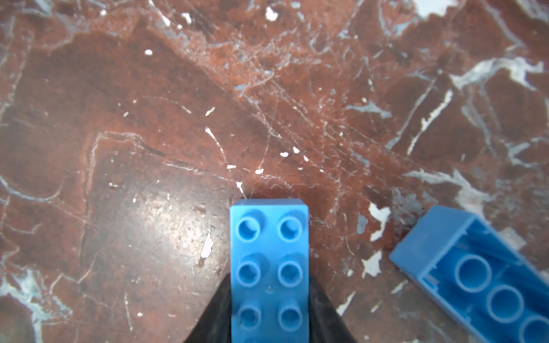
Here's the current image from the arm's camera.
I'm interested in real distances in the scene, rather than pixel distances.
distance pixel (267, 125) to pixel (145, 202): 73 millimetres.
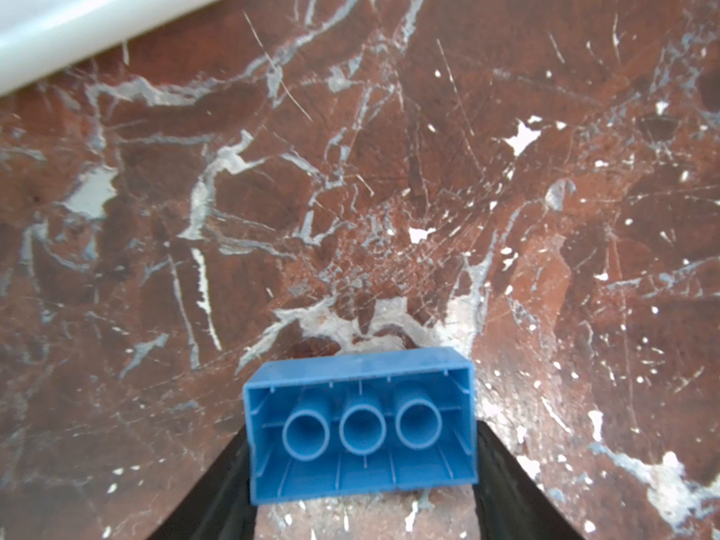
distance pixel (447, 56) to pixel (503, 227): 61 millimetres.
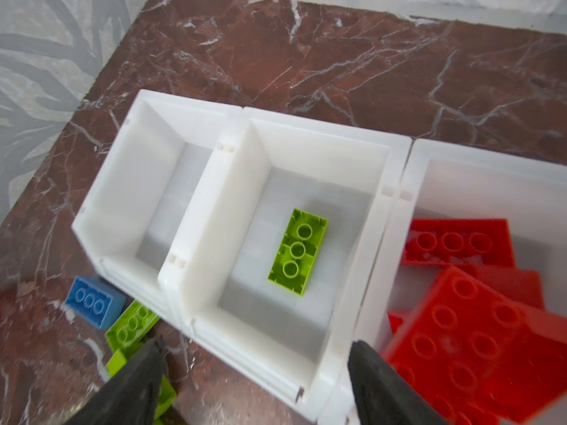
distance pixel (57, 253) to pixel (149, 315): 189 millimetres.
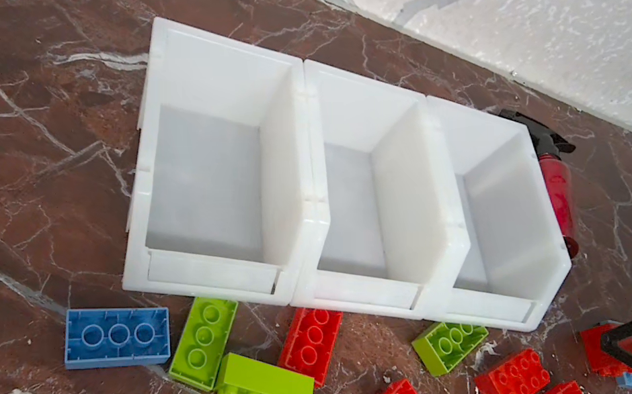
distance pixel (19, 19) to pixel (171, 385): 316 millimetres.
